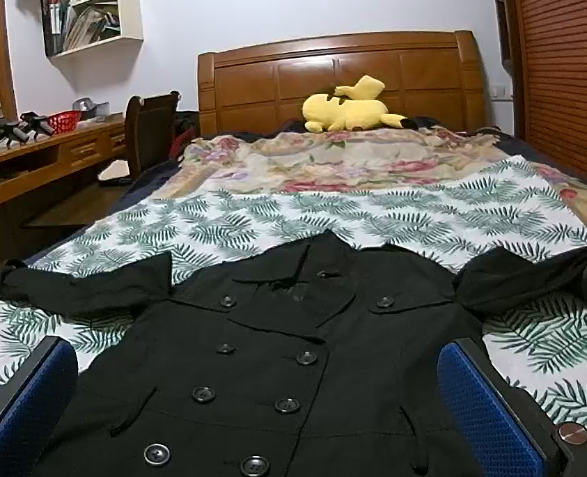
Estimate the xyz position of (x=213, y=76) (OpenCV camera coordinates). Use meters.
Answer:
(-0.391, -0.800, 2.018)

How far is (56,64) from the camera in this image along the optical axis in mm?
1926

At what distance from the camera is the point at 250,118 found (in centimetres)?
200.3

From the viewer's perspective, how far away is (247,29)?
1947 mm

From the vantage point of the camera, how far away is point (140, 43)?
6.644 ft

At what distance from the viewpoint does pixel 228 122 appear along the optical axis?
2.03 meters

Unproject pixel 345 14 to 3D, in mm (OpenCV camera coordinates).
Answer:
(261, -1053, 1849)

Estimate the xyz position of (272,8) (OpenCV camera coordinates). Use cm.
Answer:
(-8.7, -111.3, 189.6)

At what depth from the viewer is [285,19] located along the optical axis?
190.3 cm

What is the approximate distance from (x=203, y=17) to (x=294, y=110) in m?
0.69

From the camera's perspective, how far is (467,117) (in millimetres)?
1802

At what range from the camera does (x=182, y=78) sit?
6.787 feet

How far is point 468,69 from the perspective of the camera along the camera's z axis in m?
1.77
